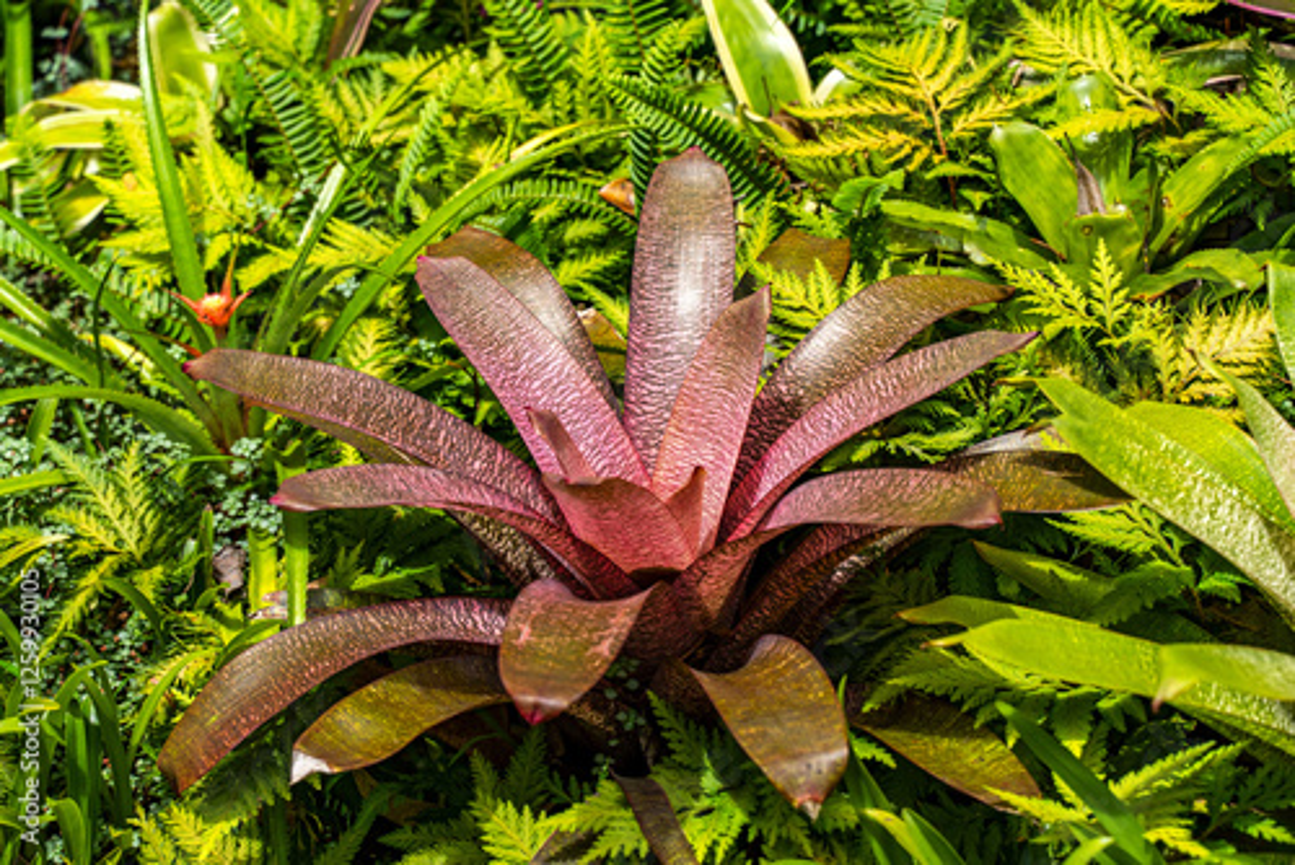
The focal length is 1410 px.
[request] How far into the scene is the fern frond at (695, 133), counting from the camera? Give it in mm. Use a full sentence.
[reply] The estimated depth of the fern frond at (695, 133) from the camera is 1279 millimeters.
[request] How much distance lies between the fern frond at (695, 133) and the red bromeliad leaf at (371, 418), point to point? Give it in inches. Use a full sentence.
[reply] Going straight from the fern frond at (695, 133) to the red bromeliad leaf at (371, 418) covers 18.8 inches.
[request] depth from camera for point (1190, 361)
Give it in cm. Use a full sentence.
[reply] Relative to the camera, point (1190, 361) sits at a depth of 102.5 centimeters.
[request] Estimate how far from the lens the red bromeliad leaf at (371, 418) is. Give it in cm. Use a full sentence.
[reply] The distance from the camera to the red bromeliad leaf at (371, 418) is 95.2 centimeters.
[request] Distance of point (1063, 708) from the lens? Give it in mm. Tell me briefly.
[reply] The distance between the lens and point (1063, 708) is 911 millimeters.
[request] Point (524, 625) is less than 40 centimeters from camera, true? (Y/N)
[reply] N
